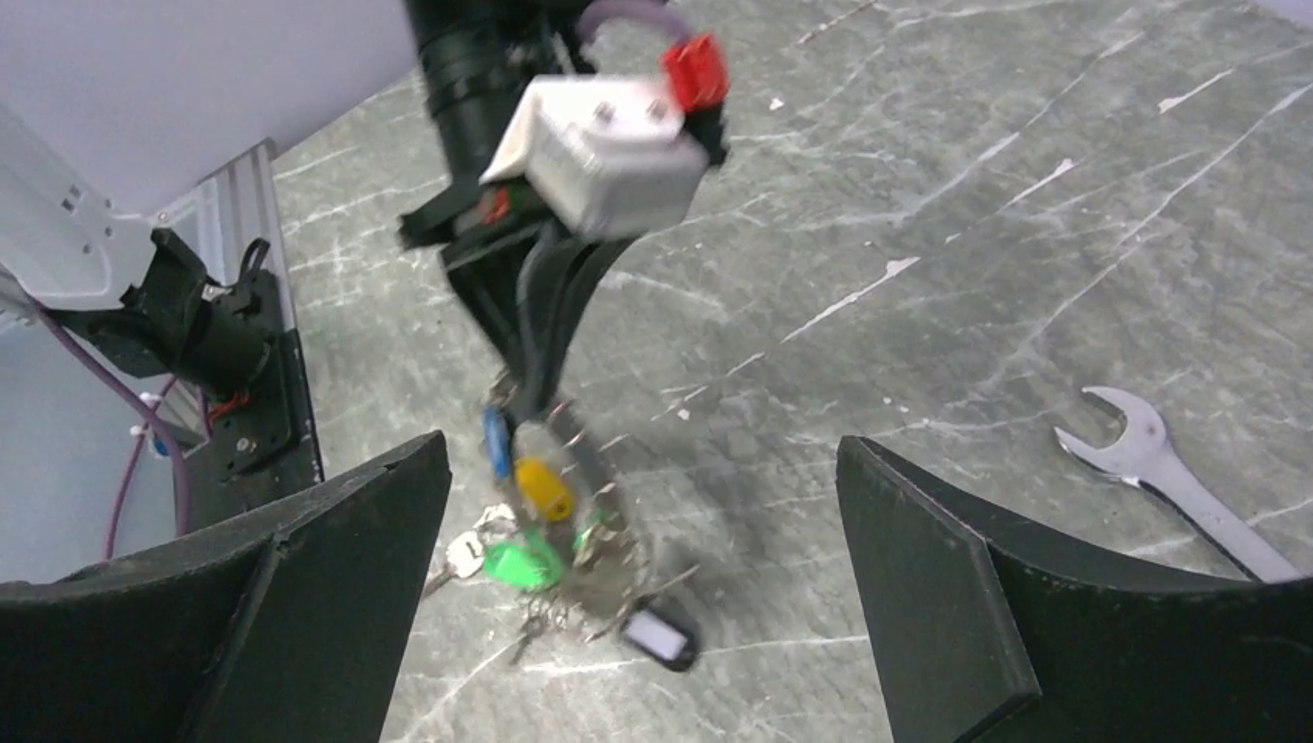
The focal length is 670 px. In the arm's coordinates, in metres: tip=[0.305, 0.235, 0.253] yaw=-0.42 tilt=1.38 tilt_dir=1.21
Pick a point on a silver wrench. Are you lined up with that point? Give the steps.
Silver wrench: pixel (1141, 463)
Spot straight below the gripper: (794, 615)
Error right in the image ≈ 0.176 m
Error up in the image ≈ 0.061 m
Image right, in the arm's axes = (cos(yaw), sin(yaw)) = (cos(-0.42), sin(-0.42)) = (0.913, -0.408)
Image up, in the arm's axes = (-sin(yaw), cos(yaw)) = (0.408, 0.913)
Move = error right × image right + error up × image up = 0.176 × (0.913, -0.408) + 0.061 × (0.408, 0.913) = (0.186, -0.016) m
Goal = tip + move = (0.305, 0.235) + (0.186, -0.016) = (0.491, 0.219) m
Length of the move = √(0.186² + (-0.016)²) = 0.187 m
Lined up (within 0.02 m)? 0.187 ≥ 0.02, so no
